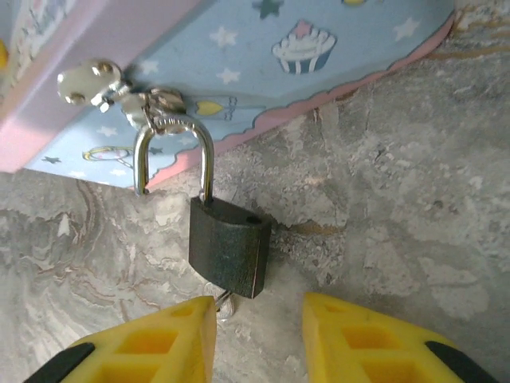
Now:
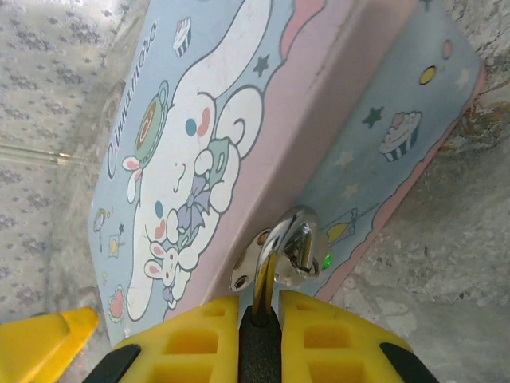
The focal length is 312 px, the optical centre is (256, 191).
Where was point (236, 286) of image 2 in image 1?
moved
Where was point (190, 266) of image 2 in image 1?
moved
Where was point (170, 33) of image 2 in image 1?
out of view
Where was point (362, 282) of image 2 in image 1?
[402, 233]
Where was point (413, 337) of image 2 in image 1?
[478, 321]
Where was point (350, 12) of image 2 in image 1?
out of view
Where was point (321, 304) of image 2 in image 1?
on the gripper
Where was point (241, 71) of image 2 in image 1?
out of view
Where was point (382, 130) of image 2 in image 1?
moved
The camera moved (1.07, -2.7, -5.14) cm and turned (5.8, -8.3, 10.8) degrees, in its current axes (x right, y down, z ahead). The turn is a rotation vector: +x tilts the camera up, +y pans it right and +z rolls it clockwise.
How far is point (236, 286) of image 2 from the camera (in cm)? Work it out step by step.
Match in image 1: it moved, so can't triangulate
Depth by eye ≈ 9.5 cm
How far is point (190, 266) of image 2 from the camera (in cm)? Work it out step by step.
Match in image 1: it moved, so can't triangulate
Depth by eye ≈ 10.1 cm
